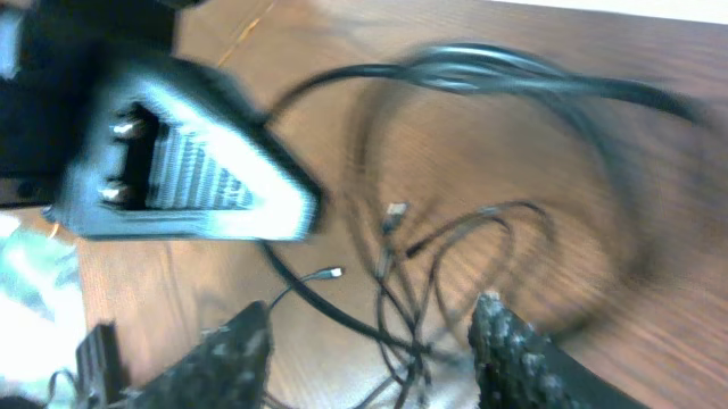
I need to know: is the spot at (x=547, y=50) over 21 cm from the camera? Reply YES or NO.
YES
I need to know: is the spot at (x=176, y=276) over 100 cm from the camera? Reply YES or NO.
NO
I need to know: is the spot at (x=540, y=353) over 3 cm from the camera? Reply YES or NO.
YES
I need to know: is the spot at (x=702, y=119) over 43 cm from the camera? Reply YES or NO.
NO
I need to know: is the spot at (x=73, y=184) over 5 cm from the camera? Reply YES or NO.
YES
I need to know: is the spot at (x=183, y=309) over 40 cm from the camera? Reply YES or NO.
YES
